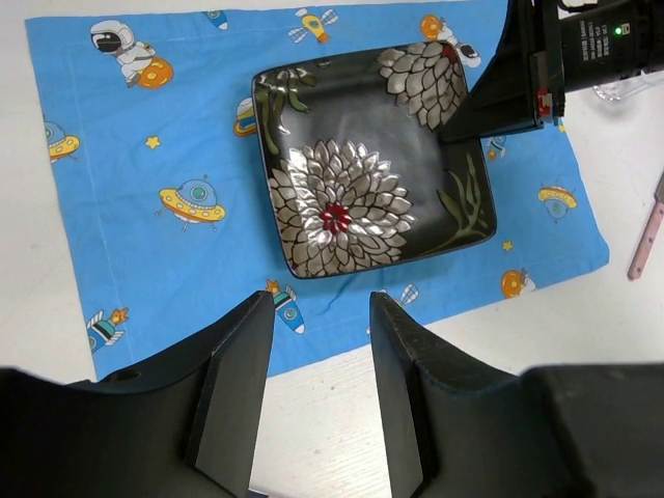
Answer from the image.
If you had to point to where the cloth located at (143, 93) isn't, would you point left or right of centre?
right
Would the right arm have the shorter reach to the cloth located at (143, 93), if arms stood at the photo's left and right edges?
no
